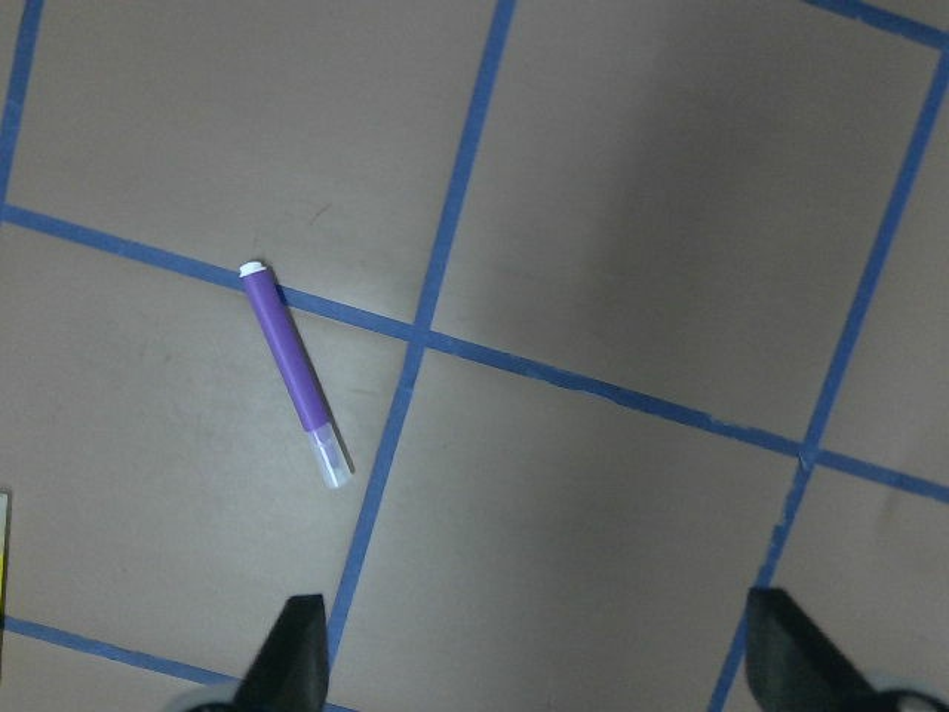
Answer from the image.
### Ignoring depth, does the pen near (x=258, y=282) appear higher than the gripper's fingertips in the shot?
Yes.

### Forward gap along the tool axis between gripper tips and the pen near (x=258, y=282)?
I'd say 8.9 in.

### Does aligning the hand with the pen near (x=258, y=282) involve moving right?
no

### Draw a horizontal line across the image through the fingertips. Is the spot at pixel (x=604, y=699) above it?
No.

